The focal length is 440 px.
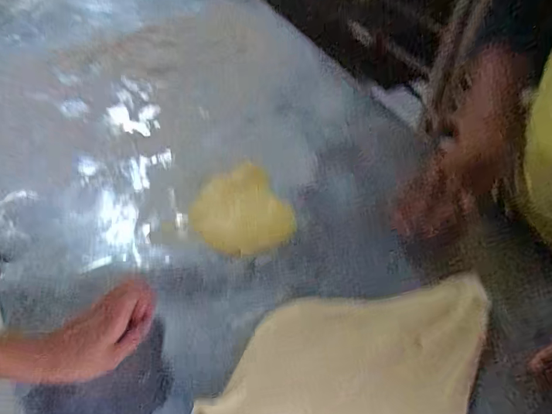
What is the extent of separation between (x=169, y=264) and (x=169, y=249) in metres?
0.020

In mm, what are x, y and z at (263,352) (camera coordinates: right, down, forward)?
(-13, 153, 466)

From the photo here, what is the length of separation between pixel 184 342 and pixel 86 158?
1.126ft

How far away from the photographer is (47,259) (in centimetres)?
54.7

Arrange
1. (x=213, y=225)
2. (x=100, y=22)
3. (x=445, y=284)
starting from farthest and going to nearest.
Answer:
1. (x=100, y=22)
2. (x=213, y=225)
3. (x=445, y=284)

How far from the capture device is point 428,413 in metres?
0.430

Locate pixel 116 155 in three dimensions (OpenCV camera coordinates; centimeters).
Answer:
(-24.2, -7.8, 65.4)

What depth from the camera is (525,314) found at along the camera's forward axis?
497 mm

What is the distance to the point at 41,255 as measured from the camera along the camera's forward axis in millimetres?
551

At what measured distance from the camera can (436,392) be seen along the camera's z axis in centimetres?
44.6

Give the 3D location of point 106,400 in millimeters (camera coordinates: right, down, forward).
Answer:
(-168, 191, 425)

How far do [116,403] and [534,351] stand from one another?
0.432 metres

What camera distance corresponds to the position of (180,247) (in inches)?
21.51

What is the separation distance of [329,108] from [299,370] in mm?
563

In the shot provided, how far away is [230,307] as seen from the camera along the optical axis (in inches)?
19.92

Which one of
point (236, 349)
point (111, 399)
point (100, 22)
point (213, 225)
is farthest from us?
point (100, 22)

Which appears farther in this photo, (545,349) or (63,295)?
(63,295)

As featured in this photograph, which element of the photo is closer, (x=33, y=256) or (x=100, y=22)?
(x=33, y=256)

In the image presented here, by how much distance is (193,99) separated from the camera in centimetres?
87.7

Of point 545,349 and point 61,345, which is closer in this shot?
point 61,345

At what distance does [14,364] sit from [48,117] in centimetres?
50.2

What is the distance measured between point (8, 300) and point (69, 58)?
20.63 inches

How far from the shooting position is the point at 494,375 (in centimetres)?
46.9
